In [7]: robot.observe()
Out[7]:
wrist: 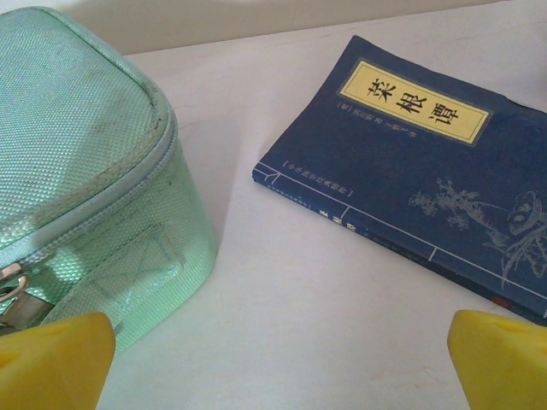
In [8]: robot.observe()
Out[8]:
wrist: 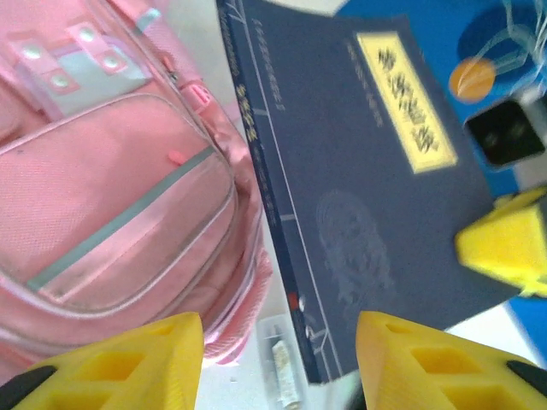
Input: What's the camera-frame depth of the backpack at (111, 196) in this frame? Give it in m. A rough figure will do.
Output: Roughly 0.27 m.
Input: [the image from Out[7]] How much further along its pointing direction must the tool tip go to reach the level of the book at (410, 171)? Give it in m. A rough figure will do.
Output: 0.12 m from the fingertips.
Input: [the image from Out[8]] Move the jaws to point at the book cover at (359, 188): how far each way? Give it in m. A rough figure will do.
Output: I'd say 0.04 m to the right and 0.01 m up.
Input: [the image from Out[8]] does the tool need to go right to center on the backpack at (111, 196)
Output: nope
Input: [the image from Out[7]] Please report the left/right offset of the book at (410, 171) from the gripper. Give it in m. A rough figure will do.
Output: Maybe 0.08 m to the right.
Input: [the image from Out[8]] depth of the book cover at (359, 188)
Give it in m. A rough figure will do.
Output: Approximately 0.16 m.
